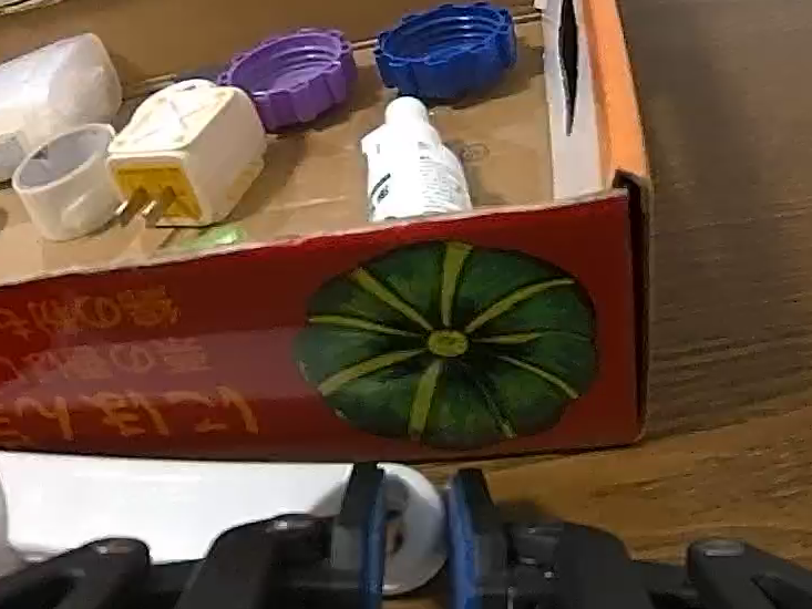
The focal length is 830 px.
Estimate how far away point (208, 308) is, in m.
0.154
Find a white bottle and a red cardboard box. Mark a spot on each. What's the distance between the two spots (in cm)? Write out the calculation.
White bottle: at (413, 172), depth ~ 22.2 cm
Red cardboard box: at (302, 327), depth ~ 15.6 cm
Difference in the image plane ~ 4.4 cm
Depth difference = 22.2 - 15.6 = 6.6 cm
Distance = sqrt(difference in the image plane**2 + depth difference**2) = sqrt(4.4**2 + 6.6**2) = 7.9 cm
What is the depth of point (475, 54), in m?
0.284
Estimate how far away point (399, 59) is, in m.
0.289
